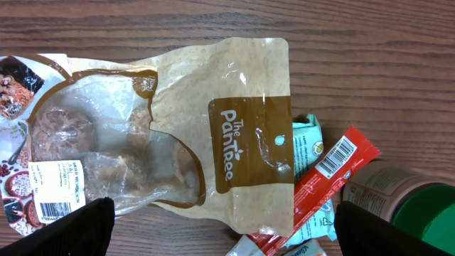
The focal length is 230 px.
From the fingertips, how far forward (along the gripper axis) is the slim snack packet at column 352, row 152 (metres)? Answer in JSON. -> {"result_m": 0.080}
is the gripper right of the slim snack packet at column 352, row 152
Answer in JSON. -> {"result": false}
